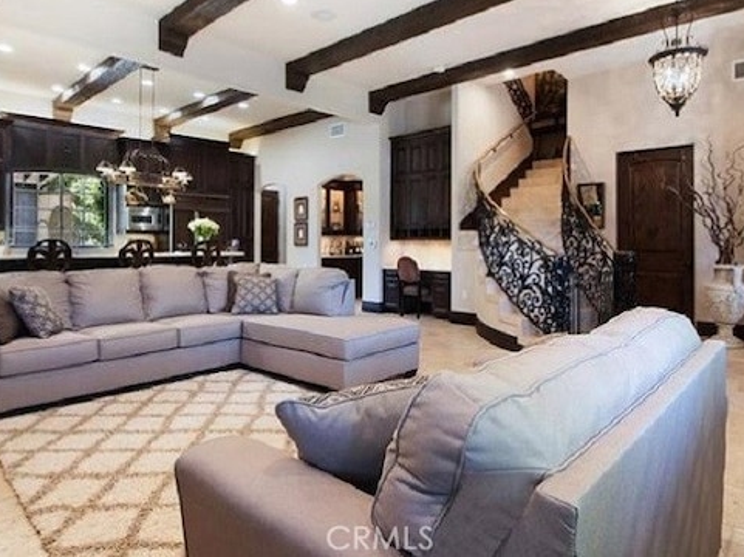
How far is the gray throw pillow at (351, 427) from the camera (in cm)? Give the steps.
Edge pixels: (274, 407), (408, 406)
True size ≈ 31.8 cm
Apparent size = √((408 - 274)² + (407 - 406)²) = 134 px
Focal length ≈ 510 px
Distance from the camera = focal length × true size / apparent size = 510 × 31.8 / 134 = 121.0 cm
